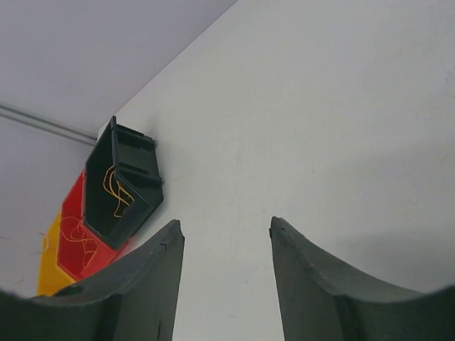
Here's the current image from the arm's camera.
How far back from the lens is the black bin seen at column 122, row 169 (inches)? A rough figure will do.
Answer:
18 in
Left of the end effector or right of it, where's the black bin seen at column 122, row 169?
Answer:
left
